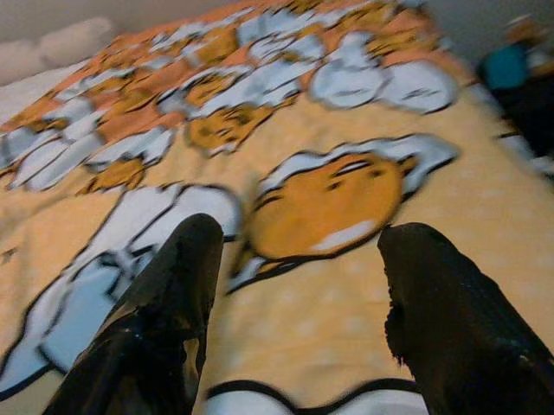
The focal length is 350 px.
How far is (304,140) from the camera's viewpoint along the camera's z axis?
0.383 metres

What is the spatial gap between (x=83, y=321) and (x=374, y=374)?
0.217 metres

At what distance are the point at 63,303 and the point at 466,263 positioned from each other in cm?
31.4

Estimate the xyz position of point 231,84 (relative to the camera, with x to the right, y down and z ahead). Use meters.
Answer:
(-0.077, -0.205, 0.600)

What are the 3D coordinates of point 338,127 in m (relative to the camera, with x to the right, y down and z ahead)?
(0.068, -0.084, 0.383)

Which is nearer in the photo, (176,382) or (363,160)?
(176,382)

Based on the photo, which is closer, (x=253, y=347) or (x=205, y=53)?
(x=253, y=347)

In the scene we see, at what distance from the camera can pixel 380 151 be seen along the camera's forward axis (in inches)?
12.91

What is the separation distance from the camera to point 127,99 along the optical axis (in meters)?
0.662

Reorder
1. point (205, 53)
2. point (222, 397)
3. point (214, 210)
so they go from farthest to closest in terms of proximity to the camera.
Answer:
1. point (205, 53)
2. point (214, 210)
3. point (222, 397)

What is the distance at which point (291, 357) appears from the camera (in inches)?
8.41

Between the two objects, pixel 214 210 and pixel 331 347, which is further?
pixel 214 210

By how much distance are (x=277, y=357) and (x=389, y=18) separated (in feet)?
2.112

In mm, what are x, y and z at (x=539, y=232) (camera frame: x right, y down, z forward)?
(184, 20, 243)

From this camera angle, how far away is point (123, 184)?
42.8cm

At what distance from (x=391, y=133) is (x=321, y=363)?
0.235 m

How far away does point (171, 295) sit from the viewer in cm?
6.7

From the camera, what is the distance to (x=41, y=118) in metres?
0.732

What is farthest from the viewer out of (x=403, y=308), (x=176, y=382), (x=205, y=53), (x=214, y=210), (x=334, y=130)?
(x=205, y=53)

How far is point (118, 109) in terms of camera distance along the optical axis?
2.095 feet

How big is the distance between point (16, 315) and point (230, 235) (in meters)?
0.196

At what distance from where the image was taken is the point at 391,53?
1.684 feet

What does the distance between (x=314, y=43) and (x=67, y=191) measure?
475mm
